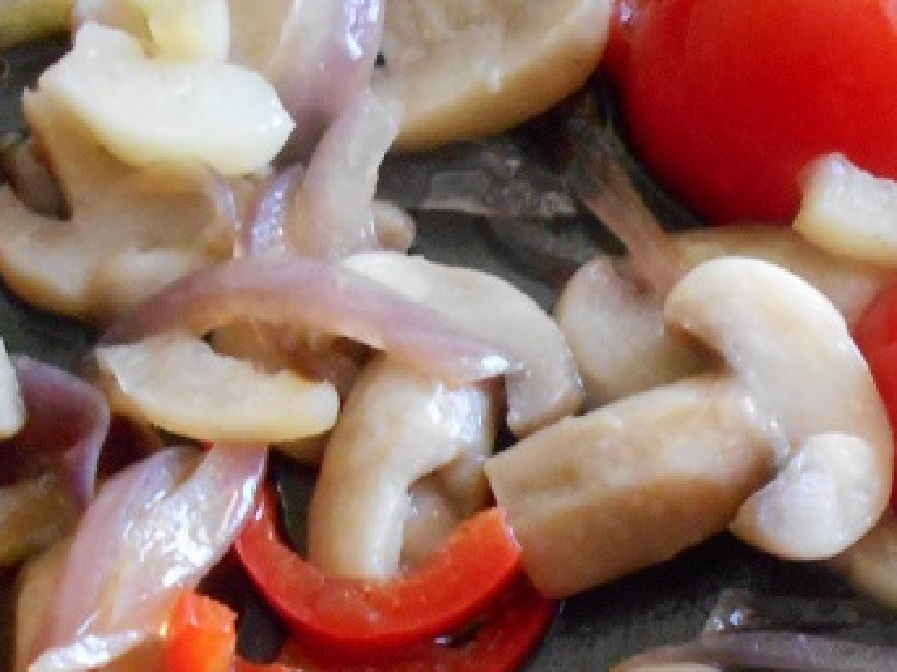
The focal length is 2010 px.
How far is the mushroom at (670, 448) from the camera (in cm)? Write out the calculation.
Edges: (488, 463), (893, 463)
Actual size ≈ 3.6 cm
Apparent size = 893 - 488 = 405 px
Distance = focal length * actual size / apparent size = 2010 * 3.6 / 405 = 17.9 cm
